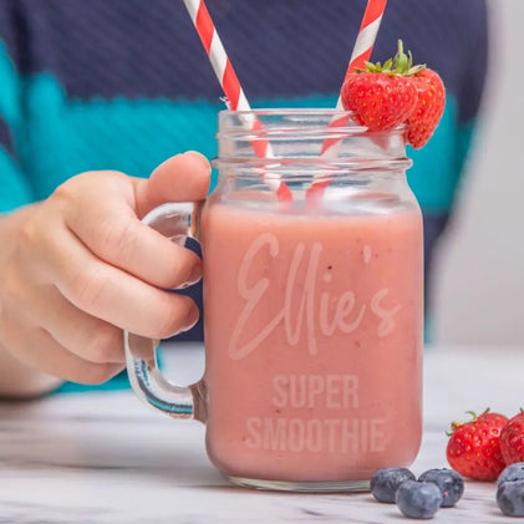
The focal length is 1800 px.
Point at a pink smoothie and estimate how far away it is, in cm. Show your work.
Location: (313, 341)
Edges: (310, 214), (313, 481)
Span in the image = √((313 − 310)² + (481 − 214)²) = 267 px
True span ≈ 9.1 cm
Distance = focal length × true span / span in the image = 1800 × 9.1 / 267 = 61.3 cm
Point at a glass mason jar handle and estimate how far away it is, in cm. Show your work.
Location: (146, 349)
Edges: (163, 411), (173, 204)
Span in the image = √((173 − 163)² + (411 − 204)²) = 207 px
True span ≈ 7.6 cm
Distance = focal length × true span / span in the image = 1800 × 7.6 / 207 = 66.1 cm
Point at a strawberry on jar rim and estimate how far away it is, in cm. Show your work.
Location: (396, 97)
Edges: (342, 84), (443, 108)
Span in the image = √((443 − 342)² + (108 − 84)²) = 104 px
True span ≈ 3.6 cm
Distance = focal length × true span / span in the image = 1800 × 3.6 / 104 = 62.3 cm
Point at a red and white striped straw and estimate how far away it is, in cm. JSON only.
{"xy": [367, 30], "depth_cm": 64.7}
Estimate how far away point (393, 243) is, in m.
0.623
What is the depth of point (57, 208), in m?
0.665
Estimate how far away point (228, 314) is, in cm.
62.8
